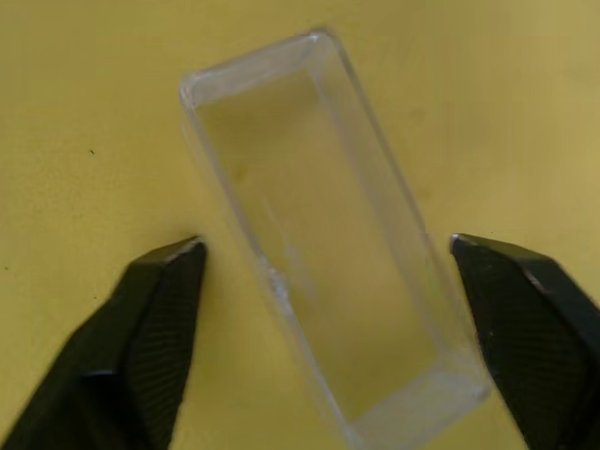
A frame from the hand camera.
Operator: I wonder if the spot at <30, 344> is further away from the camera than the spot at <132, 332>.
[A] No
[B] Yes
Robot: B
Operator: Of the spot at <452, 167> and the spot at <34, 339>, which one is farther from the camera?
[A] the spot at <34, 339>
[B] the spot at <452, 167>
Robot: B
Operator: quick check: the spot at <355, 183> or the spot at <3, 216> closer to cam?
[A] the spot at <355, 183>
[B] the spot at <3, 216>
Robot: B
